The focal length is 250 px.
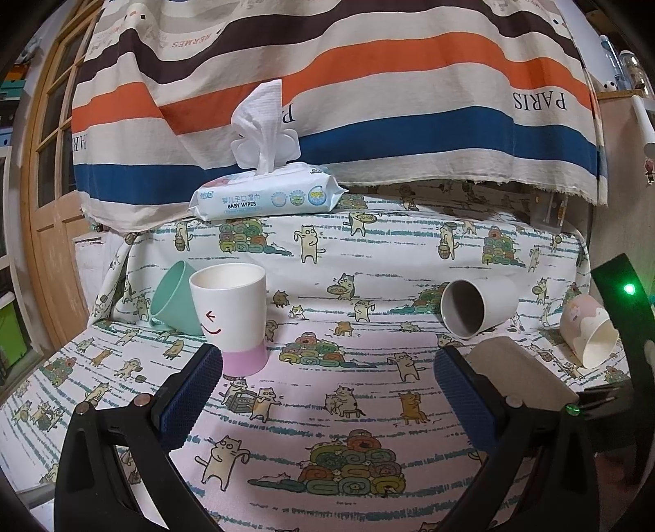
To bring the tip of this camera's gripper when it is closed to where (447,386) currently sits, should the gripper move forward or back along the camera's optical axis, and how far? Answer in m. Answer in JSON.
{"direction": "back", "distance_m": 0.039}

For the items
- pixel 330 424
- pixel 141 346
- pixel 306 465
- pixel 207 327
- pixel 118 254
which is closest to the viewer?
pixel 306 465

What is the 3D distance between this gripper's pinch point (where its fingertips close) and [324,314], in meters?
0.244

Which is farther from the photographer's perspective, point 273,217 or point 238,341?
point 273,217

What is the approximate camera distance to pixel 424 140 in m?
0.325

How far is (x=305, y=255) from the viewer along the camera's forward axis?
0.336m

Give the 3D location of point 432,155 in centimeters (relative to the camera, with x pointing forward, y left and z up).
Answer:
(33.2, -16.3, 18.1)

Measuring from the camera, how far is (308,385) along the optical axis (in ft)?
0.769

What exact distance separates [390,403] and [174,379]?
194 millimetres

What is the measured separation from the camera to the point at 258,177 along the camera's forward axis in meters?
0.320

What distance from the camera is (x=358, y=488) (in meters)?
0.125

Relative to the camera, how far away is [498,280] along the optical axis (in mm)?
302

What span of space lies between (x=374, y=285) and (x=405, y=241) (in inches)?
2.95

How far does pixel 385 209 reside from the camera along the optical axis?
40.4 centimetres

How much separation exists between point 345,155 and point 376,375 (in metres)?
0.322

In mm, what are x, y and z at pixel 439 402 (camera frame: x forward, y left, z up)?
(202, -109, -124)

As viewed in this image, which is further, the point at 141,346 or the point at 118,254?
the point at 118,254

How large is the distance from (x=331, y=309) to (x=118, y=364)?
0.319 m

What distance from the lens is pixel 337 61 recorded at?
0.287m

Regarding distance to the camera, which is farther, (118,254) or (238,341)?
(118,254)

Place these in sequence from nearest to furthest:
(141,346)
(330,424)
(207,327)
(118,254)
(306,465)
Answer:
1. (306,465)
2. (330,424)
3. (207,327)
4. (141,346)
5. (118,254)

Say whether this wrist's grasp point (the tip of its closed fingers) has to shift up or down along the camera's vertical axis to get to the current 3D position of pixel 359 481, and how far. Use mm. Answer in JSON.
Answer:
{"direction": "down", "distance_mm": 112}

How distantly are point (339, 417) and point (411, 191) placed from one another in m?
0.426

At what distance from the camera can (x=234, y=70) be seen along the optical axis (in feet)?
0.907

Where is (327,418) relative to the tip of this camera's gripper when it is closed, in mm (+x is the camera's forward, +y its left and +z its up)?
(63, -2, -91)

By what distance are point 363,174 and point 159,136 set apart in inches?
13.33

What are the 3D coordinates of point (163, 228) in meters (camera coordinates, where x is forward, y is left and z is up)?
(0.333, 0.256, 0.071)
